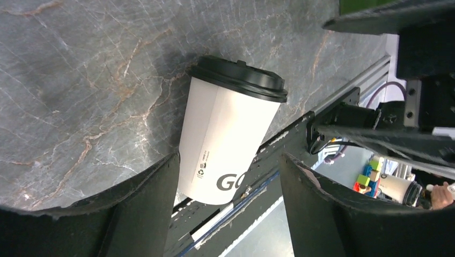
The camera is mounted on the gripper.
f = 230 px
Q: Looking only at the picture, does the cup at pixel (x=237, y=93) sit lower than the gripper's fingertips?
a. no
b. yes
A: a.
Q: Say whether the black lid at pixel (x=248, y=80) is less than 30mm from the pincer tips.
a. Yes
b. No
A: b.
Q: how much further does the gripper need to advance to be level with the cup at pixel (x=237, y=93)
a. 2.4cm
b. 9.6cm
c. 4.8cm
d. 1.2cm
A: c.
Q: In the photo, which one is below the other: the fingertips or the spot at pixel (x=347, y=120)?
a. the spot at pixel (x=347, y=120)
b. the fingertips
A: b.
